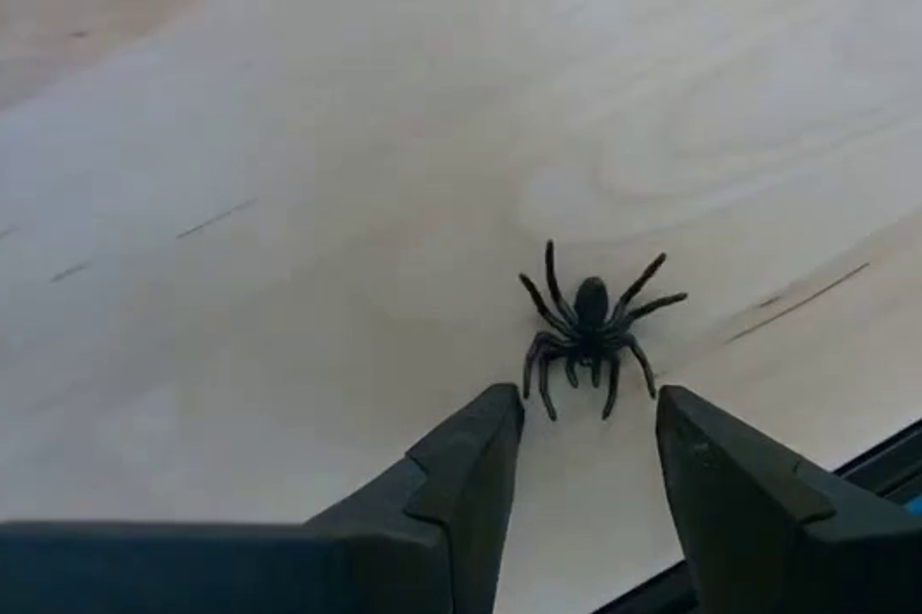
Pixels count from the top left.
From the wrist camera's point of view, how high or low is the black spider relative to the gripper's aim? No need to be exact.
2 cm up
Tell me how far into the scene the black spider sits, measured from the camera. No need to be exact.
about 10 cm
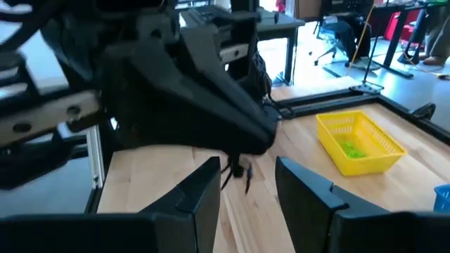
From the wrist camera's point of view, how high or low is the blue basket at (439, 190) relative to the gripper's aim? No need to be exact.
15 cm down
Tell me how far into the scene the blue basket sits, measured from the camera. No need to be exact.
about 34 cm
